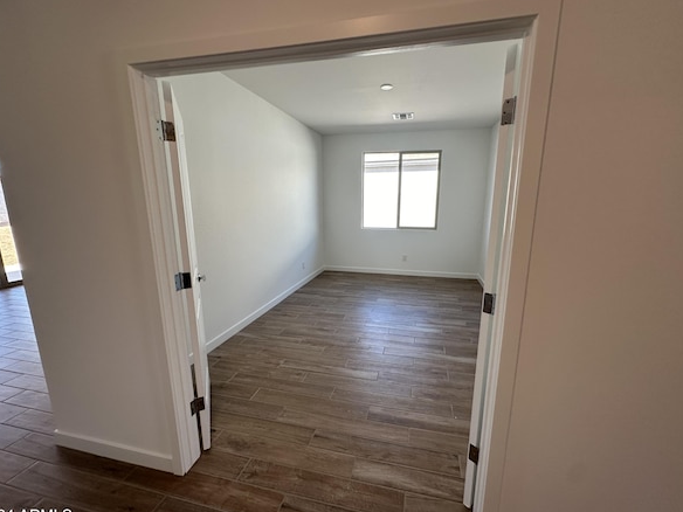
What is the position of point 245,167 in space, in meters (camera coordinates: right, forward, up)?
(-1.09, 3.33, 1.00)

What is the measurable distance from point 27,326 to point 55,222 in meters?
3.29

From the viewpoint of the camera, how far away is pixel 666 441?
0.93m

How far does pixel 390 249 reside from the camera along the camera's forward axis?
19.0 feet

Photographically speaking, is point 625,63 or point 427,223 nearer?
point 625,63

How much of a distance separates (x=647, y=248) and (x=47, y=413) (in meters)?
3.46

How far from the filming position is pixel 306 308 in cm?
407

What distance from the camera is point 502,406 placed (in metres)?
1.08

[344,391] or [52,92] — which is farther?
[344,391]

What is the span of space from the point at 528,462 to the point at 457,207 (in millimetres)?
4762

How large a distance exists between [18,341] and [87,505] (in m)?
2.80

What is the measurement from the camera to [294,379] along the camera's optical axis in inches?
95.2

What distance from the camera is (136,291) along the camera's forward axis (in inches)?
56.1

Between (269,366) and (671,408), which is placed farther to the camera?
(269,366)

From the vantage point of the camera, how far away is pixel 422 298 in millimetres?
4414

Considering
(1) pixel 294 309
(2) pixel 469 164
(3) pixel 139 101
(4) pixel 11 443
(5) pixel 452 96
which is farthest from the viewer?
(2) pixel 469 164

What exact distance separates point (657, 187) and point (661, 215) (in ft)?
0.28

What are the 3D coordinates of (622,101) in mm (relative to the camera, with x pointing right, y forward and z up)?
(832, 820, 456)

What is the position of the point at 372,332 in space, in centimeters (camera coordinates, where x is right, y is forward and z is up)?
(37, 327, -89)

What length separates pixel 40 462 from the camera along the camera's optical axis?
1.69 m

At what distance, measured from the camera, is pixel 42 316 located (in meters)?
1.61

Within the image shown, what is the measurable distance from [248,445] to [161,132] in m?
1.80

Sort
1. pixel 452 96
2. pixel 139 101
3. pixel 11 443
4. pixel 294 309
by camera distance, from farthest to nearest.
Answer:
pixel 294 309, pixel 452 96, pixel 11 443, pixel 139 101
